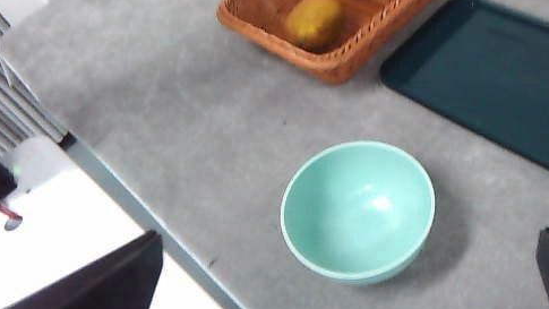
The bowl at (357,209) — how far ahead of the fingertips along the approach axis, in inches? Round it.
approximately 11 in

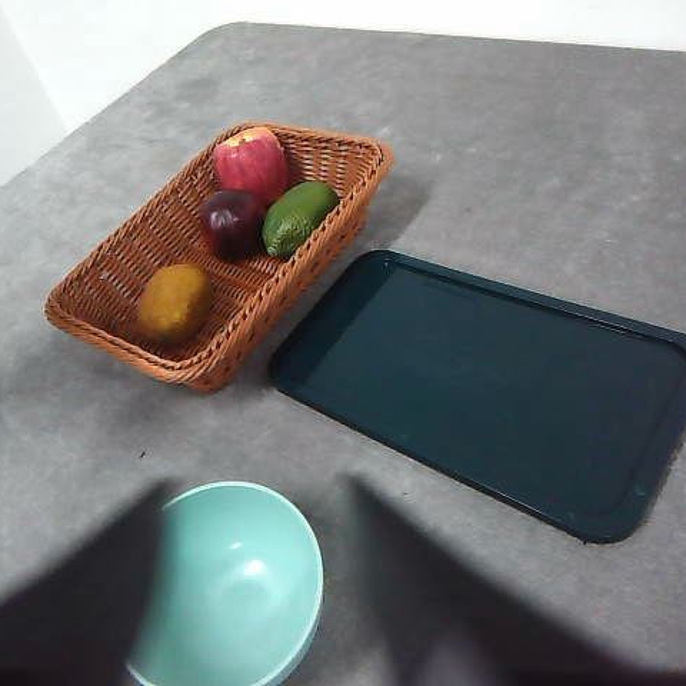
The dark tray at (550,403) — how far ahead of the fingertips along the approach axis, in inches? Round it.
approximately 11 in

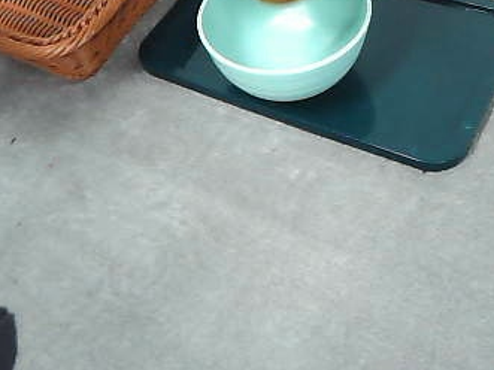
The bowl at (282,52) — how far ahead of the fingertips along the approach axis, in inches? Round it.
approximately 15 in

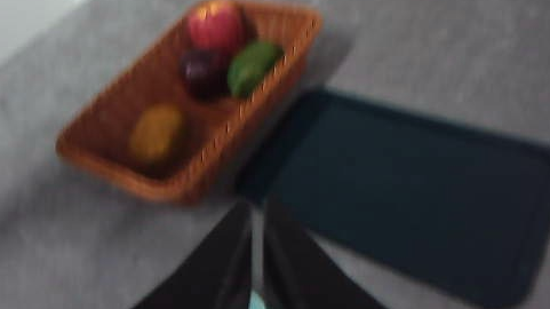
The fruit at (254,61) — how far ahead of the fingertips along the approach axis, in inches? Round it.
approximately 17 in

